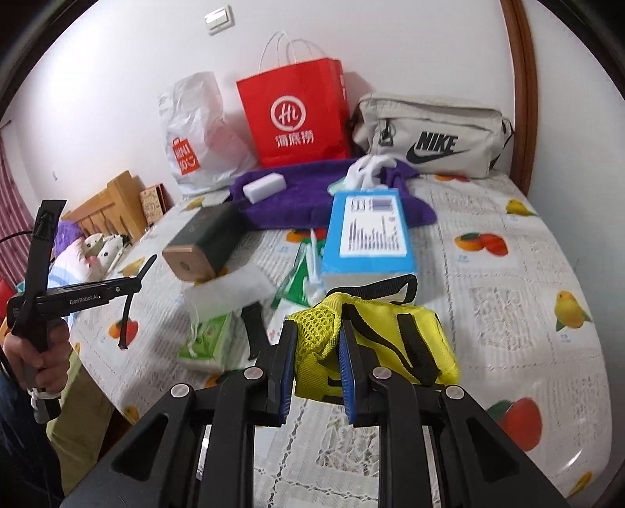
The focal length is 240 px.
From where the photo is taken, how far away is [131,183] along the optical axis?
79.3 cm

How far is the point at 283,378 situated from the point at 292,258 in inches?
10.25

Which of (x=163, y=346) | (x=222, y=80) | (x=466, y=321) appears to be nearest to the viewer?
(x=466, y=321)

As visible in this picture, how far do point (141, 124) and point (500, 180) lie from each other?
1208 millimetres

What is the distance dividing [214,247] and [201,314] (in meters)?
0.116

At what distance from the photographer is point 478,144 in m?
0.380

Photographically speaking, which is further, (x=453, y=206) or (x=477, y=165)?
(x=477, y=165)

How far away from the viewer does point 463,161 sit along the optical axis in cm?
41.2

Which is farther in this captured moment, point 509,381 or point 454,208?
point 454,208

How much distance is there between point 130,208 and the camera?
81.4 cm

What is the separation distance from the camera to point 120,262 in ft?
1.413

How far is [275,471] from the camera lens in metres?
0.136

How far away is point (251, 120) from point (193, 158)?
174mm

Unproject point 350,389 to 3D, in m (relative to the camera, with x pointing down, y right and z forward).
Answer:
(0.041, 0.011, 0.072)

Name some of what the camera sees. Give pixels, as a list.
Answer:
- yellow mesh pouch (391, 332)
- white wall (98, 78)

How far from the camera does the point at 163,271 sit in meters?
0.367

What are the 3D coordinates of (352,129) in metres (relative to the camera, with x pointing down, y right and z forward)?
(-0.339, 0.085, 0.527)

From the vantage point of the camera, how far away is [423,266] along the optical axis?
0.897ft
